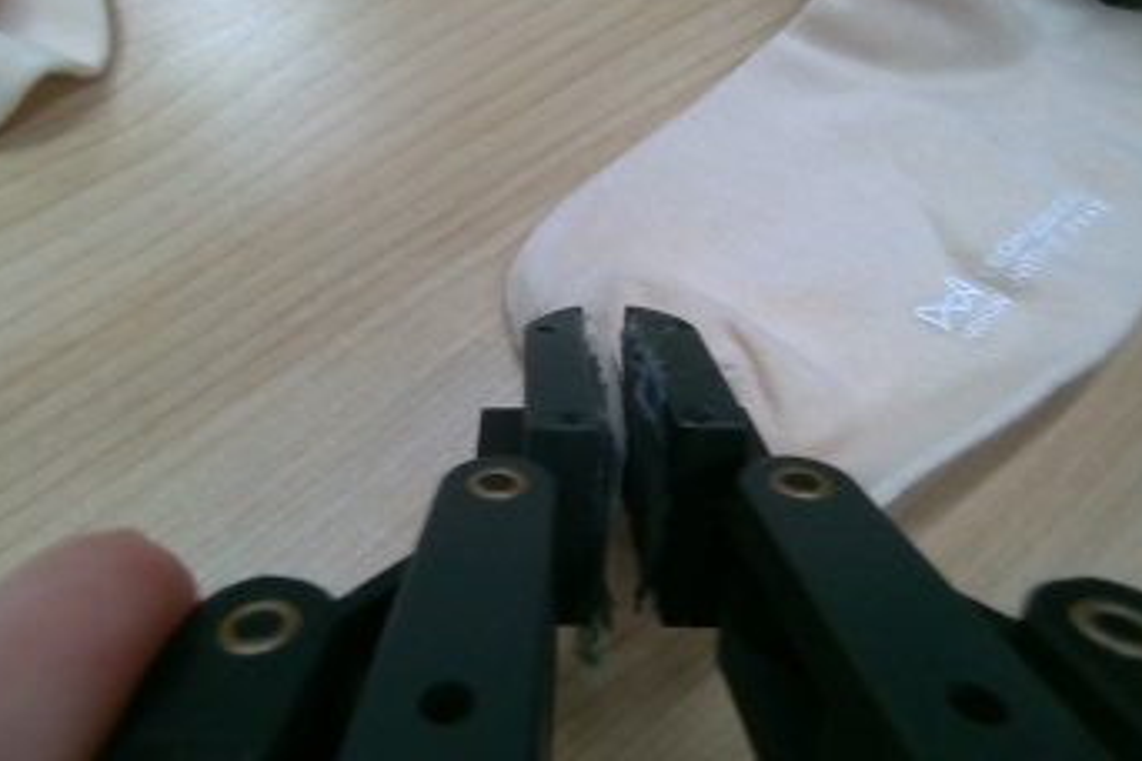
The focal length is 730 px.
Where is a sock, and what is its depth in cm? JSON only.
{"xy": [913, 215], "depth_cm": 12.0}
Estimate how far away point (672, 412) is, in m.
0.077
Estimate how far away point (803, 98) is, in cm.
13.5
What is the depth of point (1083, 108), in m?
0.144
